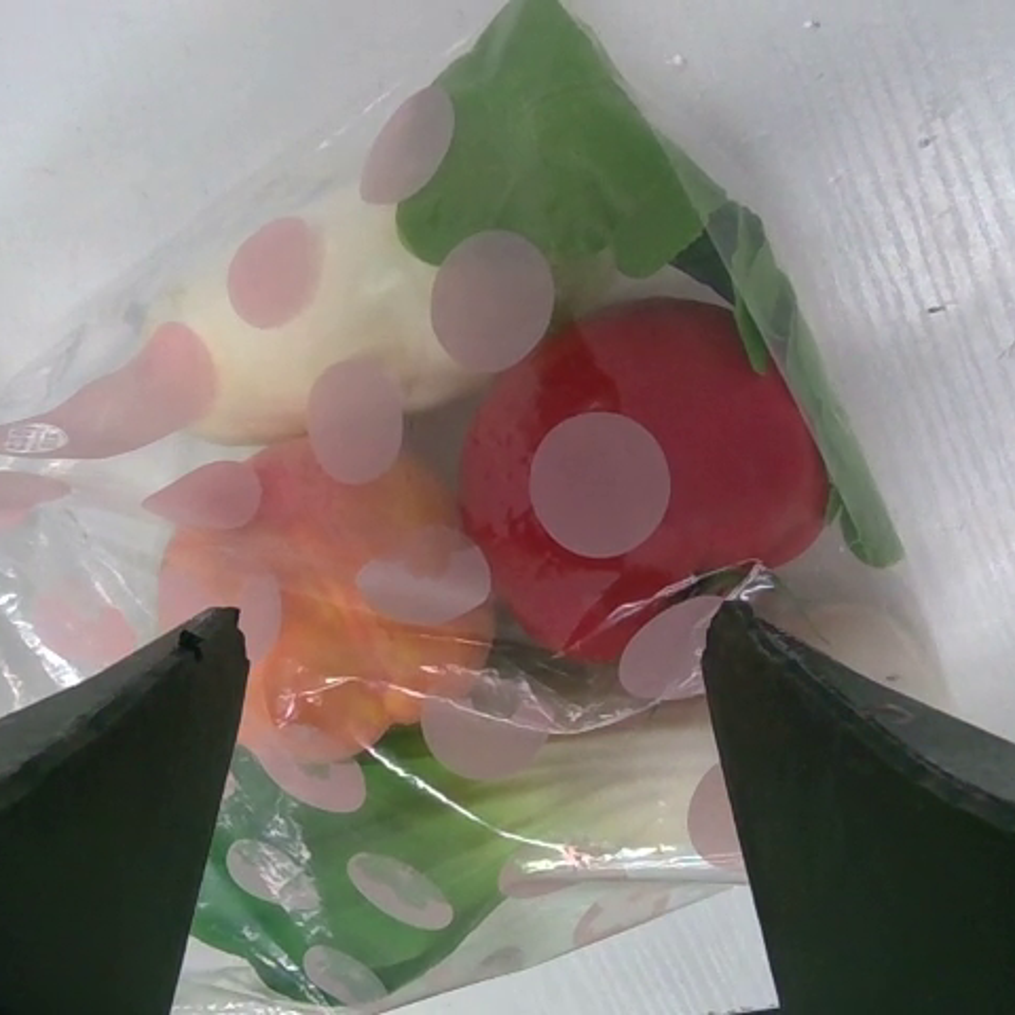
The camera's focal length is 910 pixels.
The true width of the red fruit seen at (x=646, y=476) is 7 cm.
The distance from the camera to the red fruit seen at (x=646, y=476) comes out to 17 cm.
